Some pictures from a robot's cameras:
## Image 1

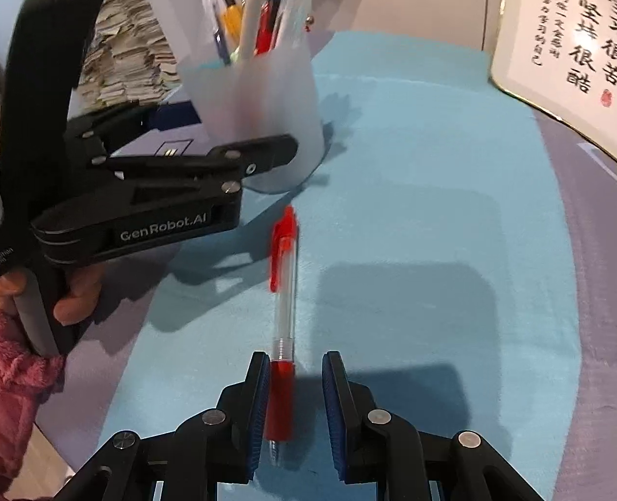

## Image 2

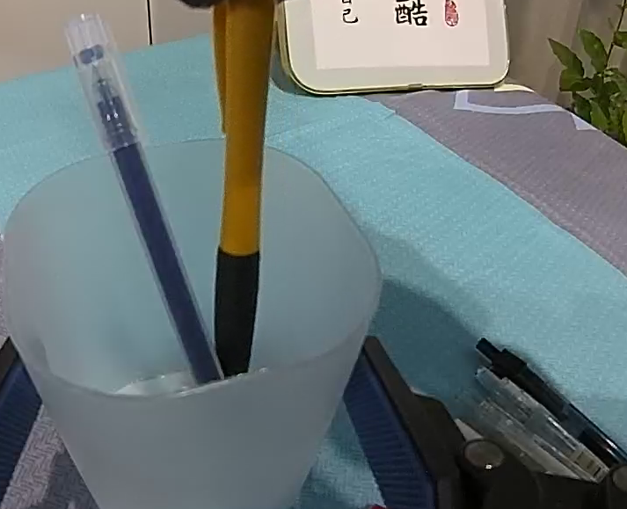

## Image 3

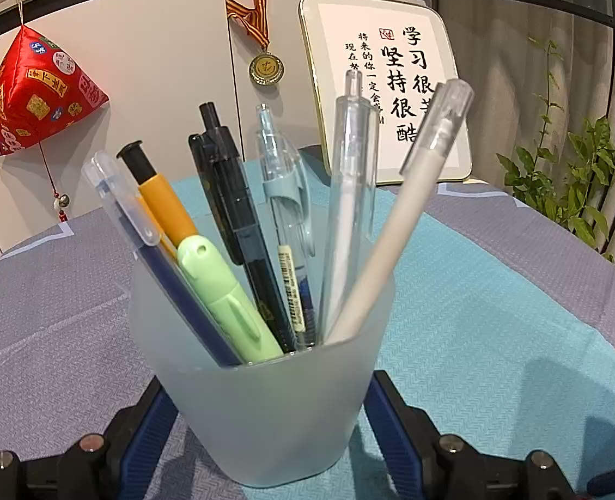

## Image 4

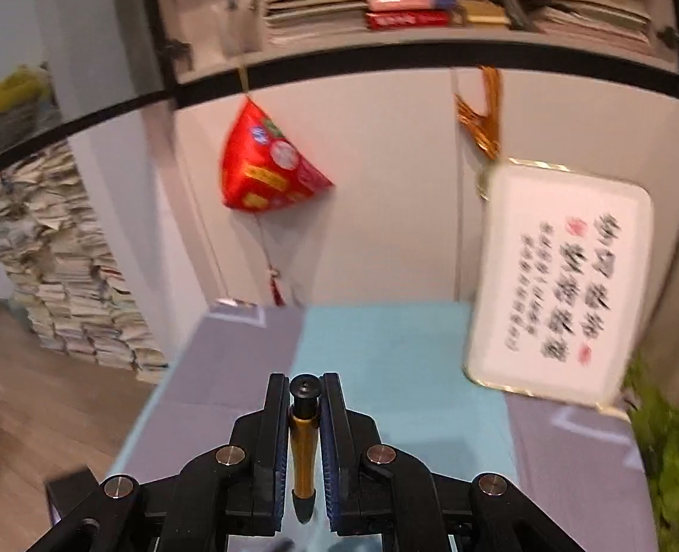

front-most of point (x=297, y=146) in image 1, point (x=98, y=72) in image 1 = point (x=297, y=146) in image 1
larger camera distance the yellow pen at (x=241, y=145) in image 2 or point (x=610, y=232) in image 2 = point (x=610, y=232) in image 2
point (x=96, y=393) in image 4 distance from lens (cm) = 109.3
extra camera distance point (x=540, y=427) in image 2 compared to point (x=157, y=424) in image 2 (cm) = 9.8
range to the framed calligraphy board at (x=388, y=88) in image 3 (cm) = 34.3
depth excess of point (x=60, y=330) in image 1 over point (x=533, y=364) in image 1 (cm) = 2.2
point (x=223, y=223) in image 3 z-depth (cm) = 10.5
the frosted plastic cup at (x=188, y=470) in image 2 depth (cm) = 9.8
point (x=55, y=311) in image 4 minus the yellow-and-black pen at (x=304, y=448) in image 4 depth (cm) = 101.2
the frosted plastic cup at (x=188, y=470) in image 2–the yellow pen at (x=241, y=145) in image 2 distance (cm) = 6.7
